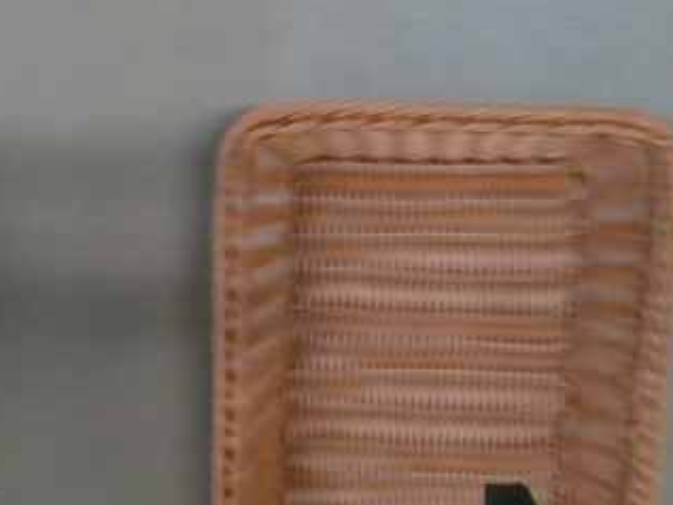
Not the pixel distance, the real one: how far is pixel [66, 228] from the basket @ [251, 370] (meters)? Just the number. -> 0.138
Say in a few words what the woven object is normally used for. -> Holding or storing items
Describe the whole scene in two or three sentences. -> A brownish-orange woven basket with a rounded rectangular rim sits on a plain grey surface, seen from above. It looks empty, and its lower end is cut off by the bottom of the photo. A small dark shape pokes in at the bottom edge, probably part of the gripper.
